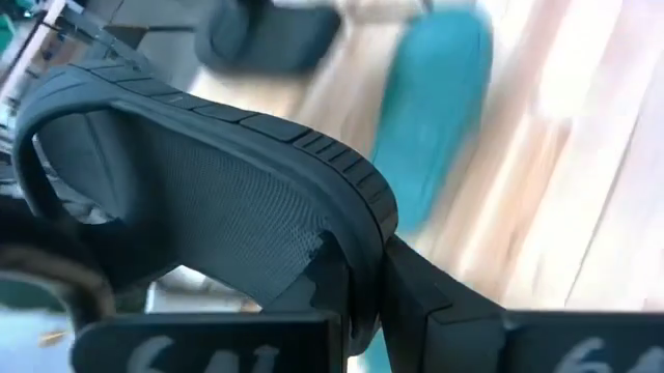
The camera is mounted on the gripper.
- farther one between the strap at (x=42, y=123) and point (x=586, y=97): point (x=586, y=97)
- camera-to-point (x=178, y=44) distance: 2919 mm
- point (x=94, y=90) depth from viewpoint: 118 mm
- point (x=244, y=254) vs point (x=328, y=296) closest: point (x=328, y=296)
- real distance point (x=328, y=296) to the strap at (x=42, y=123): 130 mm
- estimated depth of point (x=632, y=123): 299 mm
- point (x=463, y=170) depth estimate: 367 mm
